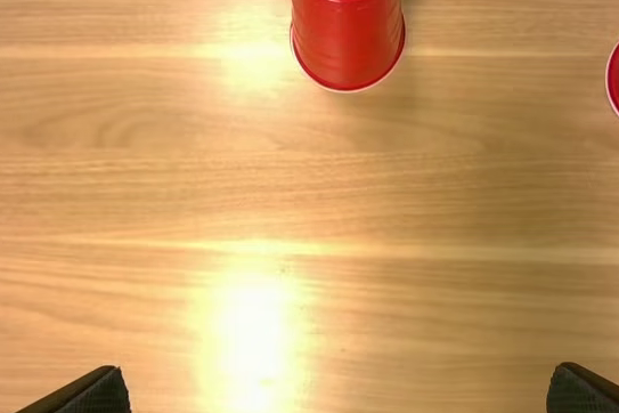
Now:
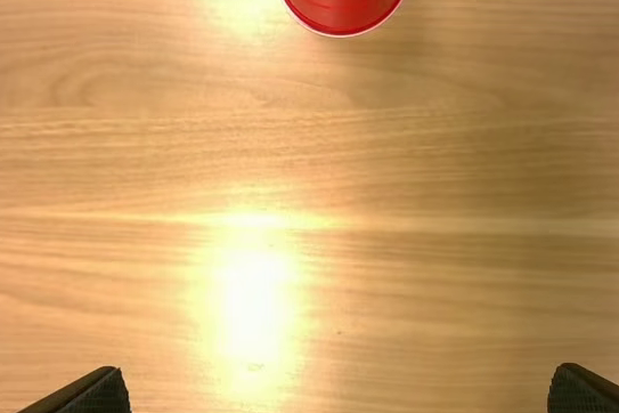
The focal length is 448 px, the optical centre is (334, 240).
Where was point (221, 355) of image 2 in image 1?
[234, 371]
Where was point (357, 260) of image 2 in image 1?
[359, 283]
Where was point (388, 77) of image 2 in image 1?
[386, 125]
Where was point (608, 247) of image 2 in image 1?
[583, 272]
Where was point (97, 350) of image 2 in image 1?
[120, 366]
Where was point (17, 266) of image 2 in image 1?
[54, 287]
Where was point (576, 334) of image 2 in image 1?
[558, 353]
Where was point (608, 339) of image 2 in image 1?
[588, 357]
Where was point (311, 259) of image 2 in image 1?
[318, 282]
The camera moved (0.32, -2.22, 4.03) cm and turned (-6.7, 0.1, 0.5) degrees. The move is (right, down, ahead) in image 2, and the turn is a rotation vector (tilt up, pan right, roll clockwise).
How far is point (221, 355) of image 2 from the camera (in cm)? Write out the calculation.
Match in image 1: (234, 371)
Lens distortion: small
Without the rotation = (234, 371) rotated by (6.7, -0.1, -0.5) degrees = (237, 317)
Shift in y = 317 - 355 = -38 px
Pixels from centre = 317 - 240 = 77 px
Depth = (focal length · move down - pixels from centre · move ahead) / shift = (448 · (-2.22) - 77 · 4.03) / (-38) = (-994.56 - 310.31) / (-38) = -1304.87 / (-38) = 34.3 cm
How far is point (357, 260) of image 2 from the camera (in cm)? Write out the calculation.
Match in image 1: (359, 283)
Lens distortion: small
Without the rotation = (359, 283) rotated by (6.7, -0.1, -0.5) degrees = (358, 230)
Shift in y = 230 - 260 = -30 px
Pixels from centre = 230 - 240 = -10 px
Depth = (focal length · move down - pixels from centre · move ahead) / shift = (448 · (-2.22) - (-10) · 4.03) / (-30) = (-994.56 - (-40.3)) / (-30) = -954.26 / (-30) = 31.8 cm
